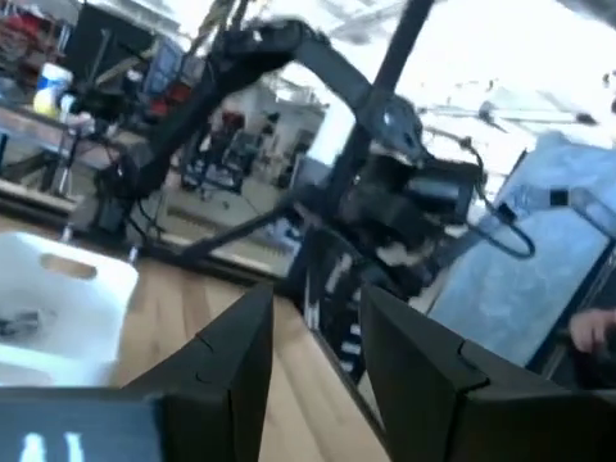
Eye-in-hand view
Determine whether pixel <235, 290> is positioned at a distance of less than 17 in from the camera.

No.

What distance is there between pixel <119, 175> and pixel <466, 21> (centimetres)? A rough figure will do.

Approximately 315 cm.

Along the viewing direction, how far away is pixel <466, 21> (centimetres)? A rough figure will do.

Approximately 306 cm.

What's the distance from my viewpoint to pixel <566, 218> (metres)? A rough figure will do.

Approximately 1.85 m.

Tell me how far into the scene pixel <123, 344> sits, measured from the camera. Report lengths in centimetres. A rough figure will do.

Approximately 45 cm.

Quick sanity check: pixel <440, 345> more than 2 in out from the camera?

Yes.

